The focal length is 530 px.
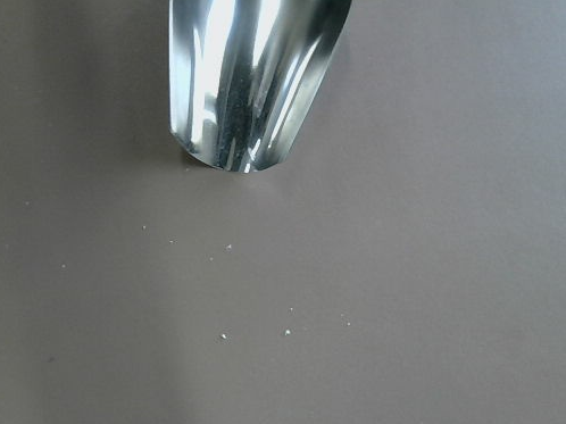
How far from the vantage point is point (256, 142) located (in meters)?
0.302

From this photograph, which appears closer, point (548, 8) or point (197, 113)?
point (197, 113)

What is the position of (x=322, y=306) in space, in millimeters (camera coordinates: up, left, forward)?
(-58, -24, 322)

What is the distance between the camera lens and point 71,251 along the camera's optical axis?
312 mm

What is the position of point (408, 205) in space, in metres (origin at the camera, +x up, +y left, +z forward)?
(0.004, -0.076, 0.324)

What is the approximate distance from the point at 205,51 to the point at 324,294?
158 millimetres

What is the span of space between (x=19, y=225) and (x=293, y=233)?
16.5 centimetres

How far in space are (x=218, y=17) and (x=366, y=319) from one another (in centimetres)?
19.6

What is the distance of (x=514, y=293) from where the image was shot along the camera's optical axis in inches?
12.95

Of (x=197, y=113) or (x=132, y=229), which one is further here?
(x=132, y=229)

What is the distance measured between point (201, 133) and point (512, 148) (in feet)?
0.616

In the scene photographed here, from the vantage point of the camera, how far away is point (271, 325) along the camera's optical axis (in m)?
0.320

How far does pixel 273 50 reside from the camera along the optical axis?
29.5 cm

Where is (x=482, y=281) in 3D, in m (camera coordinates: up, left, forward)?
(-0.043, -0.123, 0.328)

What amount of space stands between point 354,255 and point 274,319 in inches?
2.47

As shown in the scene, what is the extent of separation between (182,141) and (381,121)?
4.72 inches

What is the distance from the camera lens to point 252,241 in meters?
0.319

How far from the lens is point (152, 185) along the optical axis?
315 mm

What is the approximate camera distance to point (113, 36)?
12.33 inches

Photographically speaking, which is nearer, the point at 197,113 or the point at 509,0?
the point at 197,113

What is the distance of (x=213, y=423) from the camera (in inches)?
12.52
